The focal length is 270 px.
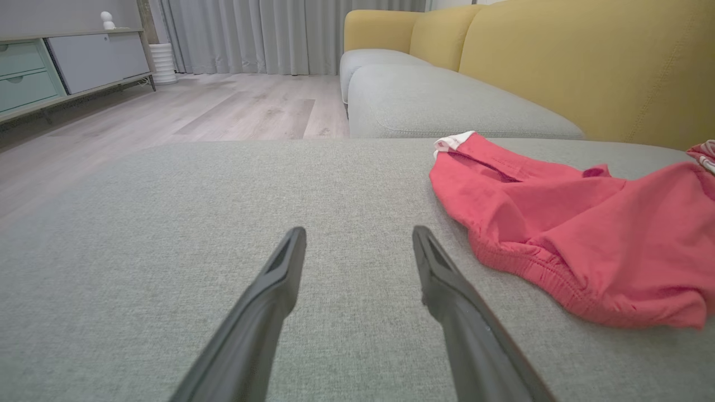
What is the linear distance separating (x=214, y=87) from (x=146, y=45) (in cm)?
62.8

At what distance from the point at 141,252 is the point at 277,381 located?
15.8 centimetres

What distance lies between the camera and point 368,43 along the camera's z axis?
2.516 meters

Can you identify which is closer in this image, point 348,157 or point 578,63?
point 348,157

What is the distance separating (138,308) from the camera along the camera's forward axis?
0.559ft

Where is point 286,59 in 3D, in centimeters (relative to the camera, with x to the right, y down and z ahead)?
(-89.3, -192.6, 332.2)

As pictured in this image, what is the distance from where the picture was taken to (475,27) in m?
1.349

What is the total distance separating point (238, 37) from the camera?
10.343 ft

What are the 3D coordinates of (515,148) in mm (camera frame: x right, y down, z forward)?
(233, -98, 400)

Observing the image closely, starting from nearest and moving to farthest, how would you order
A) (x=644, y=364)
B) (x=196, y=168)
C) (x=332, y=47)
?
(x=644, y=364) → (x=196, y=168) → (x=332, y=47)

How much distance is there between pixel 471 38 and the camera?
137.9cm

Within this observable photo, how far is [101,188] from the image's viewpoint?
29.5cm

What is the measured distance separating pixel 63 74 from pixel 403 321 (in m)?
2.474

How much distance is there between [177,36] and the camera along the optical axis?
3.055 meters

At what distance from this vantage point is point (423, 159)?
351 mm

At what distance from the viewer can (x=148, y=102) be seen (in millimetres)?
2073

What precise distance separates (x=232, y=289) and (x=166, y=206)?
142mm

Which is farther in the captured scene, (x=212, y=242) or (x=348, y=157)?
(x=348, y=157)

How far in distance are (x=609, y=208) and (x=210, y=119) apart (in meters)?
2.031

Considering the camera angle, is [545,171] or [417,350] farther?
[545,171]

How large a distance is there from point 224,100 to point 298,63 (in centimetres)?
154.9

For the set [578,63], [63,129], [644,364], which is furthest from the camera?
[63,129]

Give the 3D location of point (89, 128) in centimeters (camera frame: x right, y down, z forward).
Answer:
(-163.7, -52.6, 156.2)
